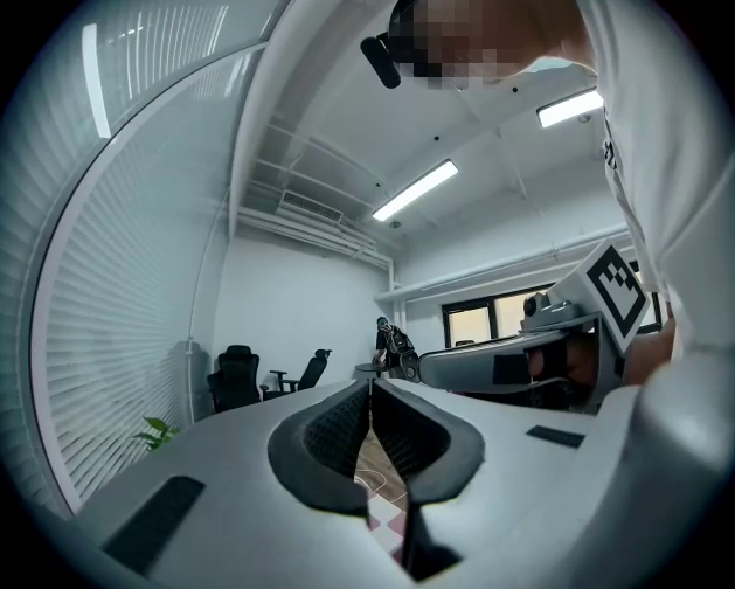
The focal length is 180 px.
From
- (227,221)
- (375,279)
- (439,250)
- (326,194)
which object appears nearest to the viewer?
(227,221)

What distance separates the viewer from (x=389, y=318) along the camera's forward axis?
3.71 metres

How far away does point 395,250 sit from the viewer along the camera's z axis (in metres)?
3.68

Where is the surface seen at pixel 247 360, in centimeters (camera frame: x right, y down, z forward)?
(-151.9, 83.9, 189.5)

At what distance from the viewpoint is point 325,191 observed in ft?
7.86

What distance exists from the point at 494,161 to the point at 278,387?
13.789 ft

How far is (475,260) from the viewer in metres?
2.44

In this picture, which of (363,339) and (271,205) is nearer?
(271,205)

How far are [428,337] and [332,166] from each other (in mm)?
3166

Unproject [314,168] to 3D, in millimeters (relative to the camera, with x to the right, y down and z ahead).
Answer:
(-713, -1713, 2041)

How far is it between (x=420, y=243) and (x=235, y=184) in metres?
3.00

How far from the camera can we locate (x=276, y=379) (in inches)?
83.94

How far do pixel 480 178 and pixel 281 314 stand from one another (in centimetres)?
345.6

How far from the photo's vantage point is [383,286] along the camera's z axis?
3763 millimetres

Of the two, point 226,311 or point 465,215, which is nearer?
point 226,311

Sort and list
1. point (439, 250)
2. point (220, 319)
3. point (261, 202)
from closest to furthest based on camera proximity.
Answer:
1. point (220, 319)
2. point (261, 202)
3. point (439, 250)

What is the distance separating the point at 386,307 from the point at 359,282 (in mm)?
830

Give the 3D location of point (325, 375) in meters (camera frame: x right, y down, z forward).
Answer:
(-0.660, 1.281, 2.585)

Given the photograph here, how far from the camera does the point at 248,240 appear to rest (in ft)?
7.27

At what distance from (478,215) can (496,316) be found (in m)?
1.62

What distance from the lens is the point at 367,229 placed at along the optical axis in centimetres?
303.6

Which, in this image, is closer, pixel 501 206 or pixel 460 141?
pixel 460 141

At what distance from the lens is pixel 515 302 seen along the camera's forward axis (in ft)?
7.32
